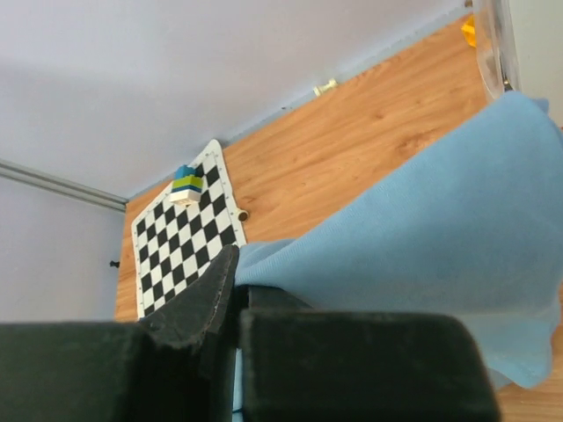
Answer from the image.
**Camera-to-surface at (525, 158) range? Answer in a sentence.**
Looking through the camera, the surface at (525, 158) is about 0.139 m away.

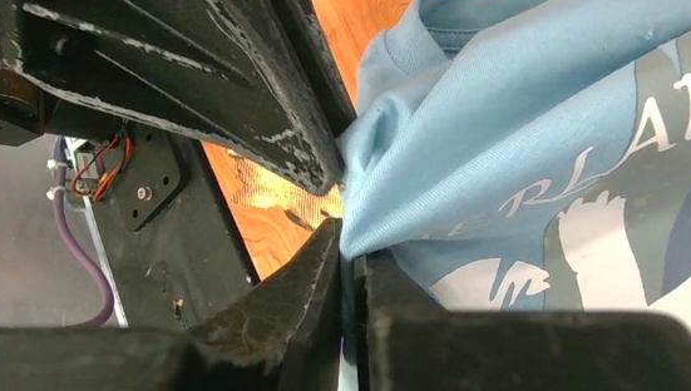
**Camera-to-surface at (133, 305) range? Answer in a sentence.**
Looking through the camera, the surface at (133, 305) is about 0.401 m away.

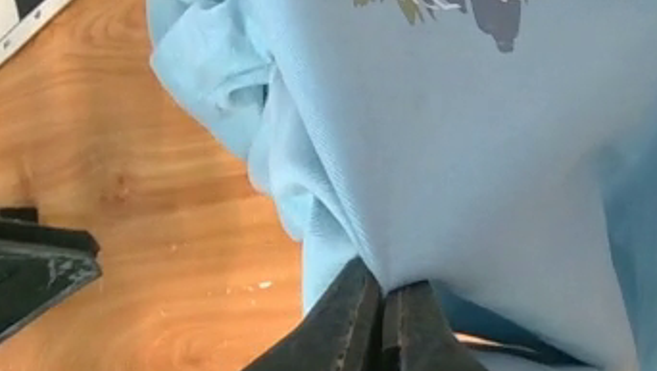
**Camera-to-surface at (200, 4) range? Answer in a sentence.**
Looking through the camera, the surface at (200, 4) is about 0.377 m away.

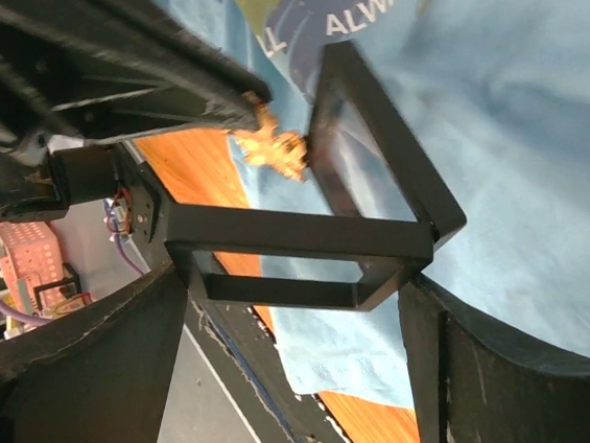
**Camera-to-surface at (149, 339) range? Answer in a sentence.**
Looking through the camera, the surface at (149, 339) is about 0.116 m away.

